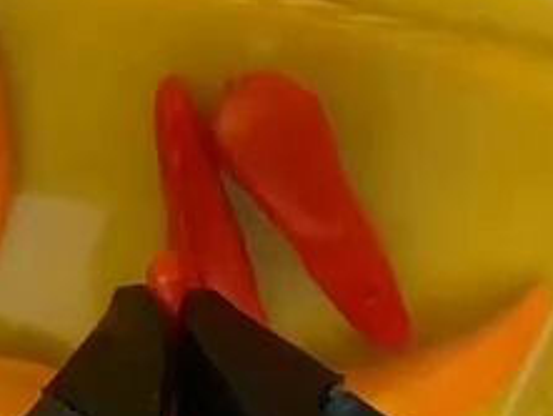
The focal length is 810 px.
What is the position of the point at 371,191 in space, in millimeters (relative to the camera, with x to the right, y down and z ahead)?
(15, -3, 141)

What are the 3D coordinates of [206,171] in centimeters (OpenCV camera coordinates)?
(-1.1, -0.6, 12.6)

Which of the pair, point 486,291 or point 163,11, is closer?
point 163,11

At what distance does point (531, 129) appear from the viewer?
0.471 feet

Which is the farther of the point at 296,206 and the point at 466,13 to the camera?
the point at 296,206

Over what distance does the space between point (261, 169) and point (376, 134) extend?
0.072 ft

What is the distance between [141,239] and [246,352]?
0.054 meters

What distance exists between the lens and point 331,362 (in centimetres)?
14.9

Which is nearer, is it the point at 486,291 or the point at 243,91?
the point at 243,91

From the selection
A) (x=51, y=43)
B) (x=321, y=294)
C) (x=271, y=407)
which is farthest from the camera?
(x=321, y=294)

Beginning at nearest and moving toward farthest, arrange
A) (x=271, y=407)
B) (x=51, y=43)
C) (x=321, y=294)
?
1. (x=271, y=407)
2. (x=51, y=43)
3. (x=321, y=294)

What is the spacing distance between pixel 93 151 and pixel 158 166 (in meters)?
0.011

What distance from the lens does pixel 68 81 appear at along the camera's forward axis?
121mm

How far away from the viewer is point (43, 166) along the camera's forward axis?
12.5cm

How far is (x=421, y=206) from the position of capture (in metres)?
0.144

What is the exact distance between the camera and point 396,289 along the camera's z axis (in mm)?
143

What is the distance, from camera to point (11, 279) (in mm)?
131

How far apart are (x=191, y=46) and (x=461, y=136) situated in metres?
0.047

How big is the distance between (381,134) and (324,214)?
17mm

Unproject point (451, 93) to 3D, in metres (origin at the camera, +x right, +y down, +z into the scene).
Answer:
(0.027, -0.018, 0.138)

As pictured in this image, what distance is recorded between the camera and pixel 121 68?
0.401 feet

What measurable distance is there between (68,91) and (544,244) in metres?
0.086

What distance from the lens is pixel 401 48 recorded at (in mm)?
132
